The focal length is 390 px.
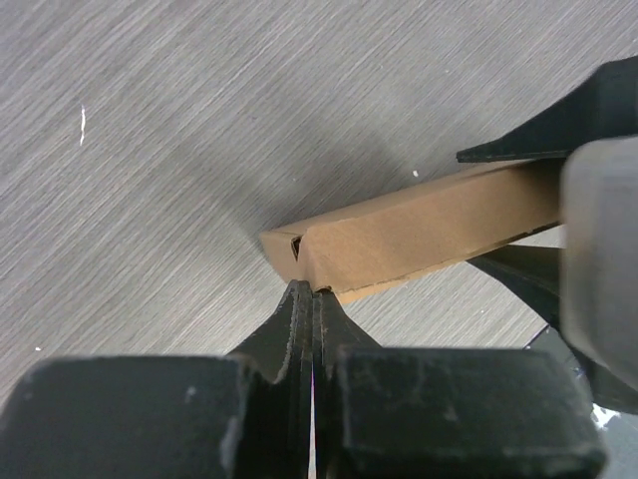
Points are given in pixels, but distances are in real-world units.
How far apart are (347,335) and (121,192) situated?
0.775 feet

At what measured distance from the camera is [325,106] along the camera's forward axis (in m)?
0.287

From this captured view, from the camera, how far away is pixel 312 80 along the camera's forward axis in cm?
28.3

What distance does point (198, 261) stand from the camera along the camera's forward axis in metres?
0.286

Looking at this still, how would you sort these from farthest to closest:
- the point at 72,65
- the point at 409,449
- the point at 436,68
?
the point at 436,68 > the point at 72,65 > the point at 409,449

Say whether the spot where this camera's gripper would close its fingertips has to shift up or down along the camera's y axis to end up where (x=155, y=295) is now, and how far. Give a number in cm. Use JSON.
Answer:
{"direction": "down", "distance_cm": 2.1}

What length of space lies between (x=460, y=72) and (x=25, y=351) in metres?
0.380

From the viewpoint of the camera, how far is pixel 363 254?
0.141 metres

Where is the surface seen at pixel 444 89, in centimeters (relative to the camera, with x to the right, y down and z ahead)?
(9.6, -11.8, 30.2)

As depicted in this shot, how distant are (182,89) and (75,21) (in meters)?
0.075

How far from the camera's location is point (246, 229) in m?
0.289

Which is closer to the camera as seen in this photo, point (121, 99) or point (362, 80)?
point (121, 99)

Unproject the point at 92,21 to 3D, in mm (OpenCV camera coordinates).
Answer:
(-147, -142, 250)

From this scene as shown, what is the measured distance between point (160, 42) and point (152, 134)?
6.1 centimetres

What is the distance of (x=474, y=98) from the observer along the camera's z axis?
1.011ft

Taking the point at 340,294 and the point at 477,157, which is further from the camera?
the point at 477,157

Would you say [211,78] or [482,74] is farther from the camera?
[482,74]

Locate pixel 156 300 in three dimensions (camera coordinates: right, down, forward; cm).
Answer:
(-11.9, 4.3, 28.4)

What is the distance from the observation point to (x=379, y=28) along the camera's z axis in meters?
0.286

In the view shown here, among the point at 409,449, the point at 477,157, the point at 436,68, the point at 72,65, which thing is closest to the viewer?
the point at 409,449

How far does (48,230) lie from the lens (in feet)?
0.865

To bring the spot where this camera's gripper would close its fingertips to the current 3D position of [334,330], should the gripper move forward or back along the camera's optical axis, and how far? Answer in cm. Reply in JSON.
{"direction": "back", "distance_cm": 5.7}

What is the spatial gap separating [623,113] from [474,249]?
0.065m

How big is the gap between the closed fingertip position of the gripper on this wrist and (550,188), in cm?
11.2

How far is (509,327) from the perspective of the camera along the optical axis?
0.346m

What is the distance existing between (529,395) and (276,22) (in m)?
0.296

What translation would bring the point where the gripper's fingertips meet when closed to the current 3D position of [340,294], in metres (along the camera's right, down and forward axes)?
(0.010, 0.000, -0.016)
